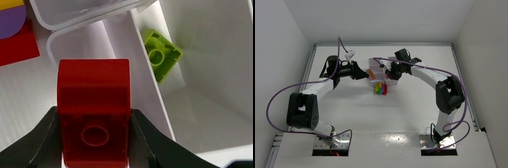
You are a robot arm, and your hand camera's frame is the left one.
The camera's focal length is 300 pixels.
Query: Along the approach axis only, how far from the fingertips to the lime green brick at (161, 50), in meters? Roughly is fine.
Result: About 0.08 meters.
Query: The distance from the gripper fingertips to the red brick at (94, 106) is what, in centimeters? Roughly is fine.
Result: It measures 2 centimeters.
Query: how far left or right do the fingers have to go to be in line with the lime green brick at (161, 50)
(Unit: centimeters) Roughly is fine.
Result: Best guess: 5 centimeters right.
